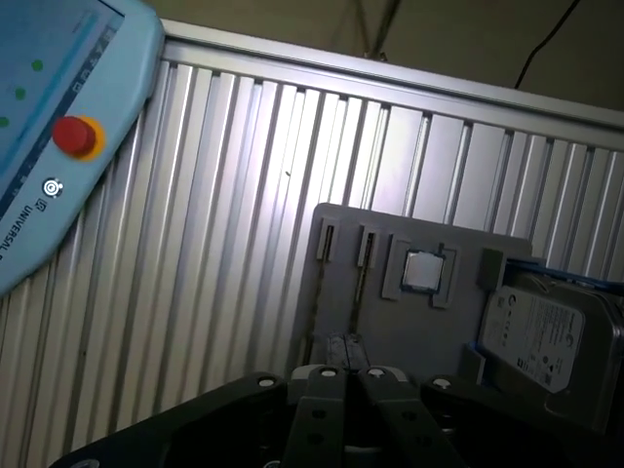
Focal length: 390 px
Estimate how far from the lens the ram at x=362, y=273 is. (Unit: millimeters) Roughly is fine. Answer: About 350 mm
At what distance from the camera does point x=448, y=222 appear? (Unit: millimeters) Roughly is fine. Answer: About 361 mm
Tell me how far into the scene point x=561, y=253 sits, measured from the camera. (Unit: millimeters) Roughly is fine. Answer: About 364 mm
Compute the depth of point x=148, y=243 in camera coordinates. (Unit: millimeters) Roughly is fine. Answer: About 359 mm
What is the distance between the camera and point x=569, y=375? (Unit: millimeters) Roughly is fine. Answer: About 241 mm
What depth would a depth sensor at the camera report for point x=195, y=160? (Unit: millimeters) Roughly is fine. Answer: About 356 mm
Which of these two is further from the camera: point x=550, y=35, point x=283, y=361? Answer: Point x=550, y=35
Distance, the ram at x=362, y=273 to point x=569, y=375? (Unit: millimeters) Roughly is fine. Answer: About 170 mm
